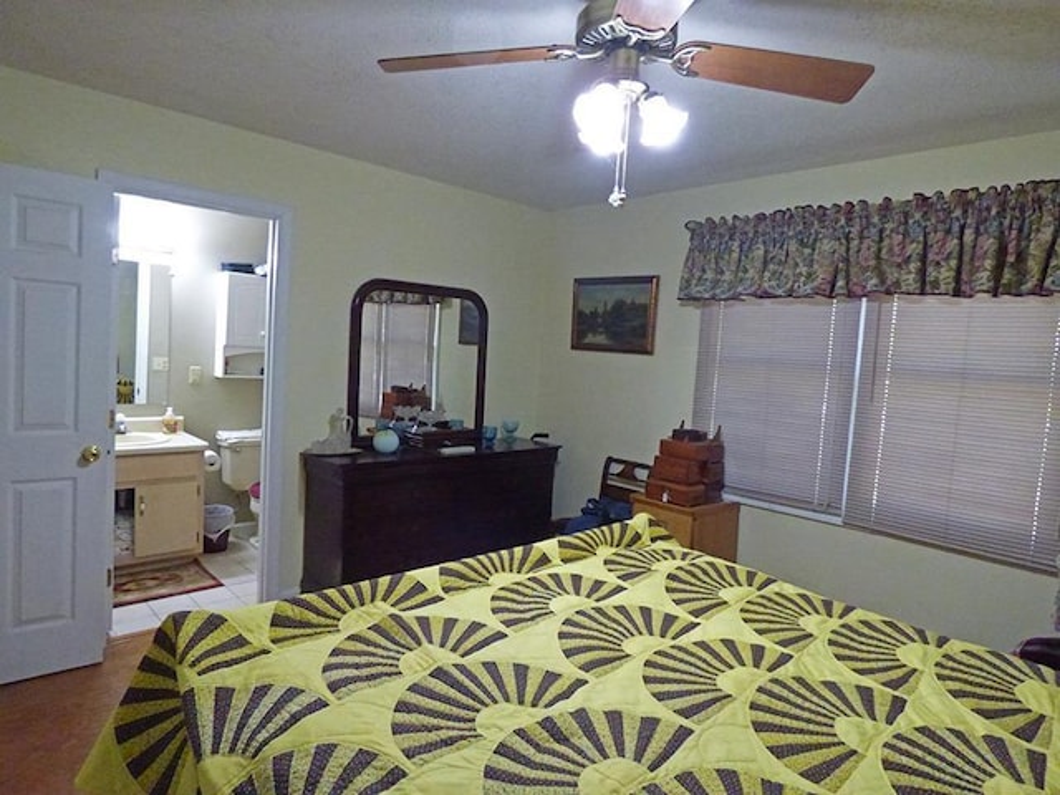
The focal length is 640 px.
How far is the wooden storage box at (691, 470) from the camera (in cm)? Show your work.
Edge pixels: (650, 468), (723, 475)
Real span ≈ 37.1 cm
Span in pixels = √((723 - 650)² + (475 - 468)²) = 73 px
Depth = focal length · real span / span in pixels = 640 · 37.1 / 73 = 325.3 cm
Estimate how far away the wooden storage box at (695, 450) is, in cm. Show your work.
Edge pixels: (658, 449), (724, 451)
Real span ≈ 33.3 cm
Span in pixels = √((724 - 658)² + (451 - 449)²) = 66 px
Depth = focal length · real span / span in pixels = 640 · 33.3 / 66 = 322.9 cm
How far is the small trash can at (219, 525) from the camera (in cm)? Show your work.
Edge pixels: (219, 503), (218, 552)
Real span ≈ 32.0 cm
Span in pixels = √((219 - 218)² + (552 - 503)²) = 49 px
Depth = focal length · real span / span in pixels = 640 · 32.0 / 49 = 418.0 cm
